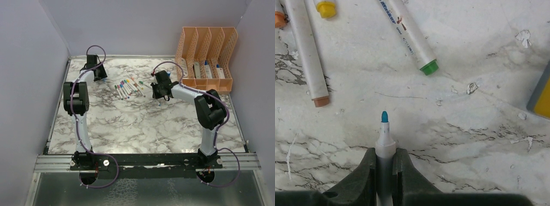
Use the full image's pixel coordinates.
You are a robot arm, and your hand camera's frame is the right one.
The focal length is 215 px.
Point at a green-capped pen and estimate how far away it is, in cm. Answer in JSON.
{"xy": [408, 31], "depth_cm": 13.9}
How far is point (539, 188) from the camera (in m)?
0.164
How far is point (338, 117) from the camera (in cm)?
16.6
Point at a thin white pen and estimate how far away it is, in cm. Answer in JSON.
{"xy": [384, 137], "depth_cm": 13.0}
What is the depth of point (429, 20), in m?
0.143
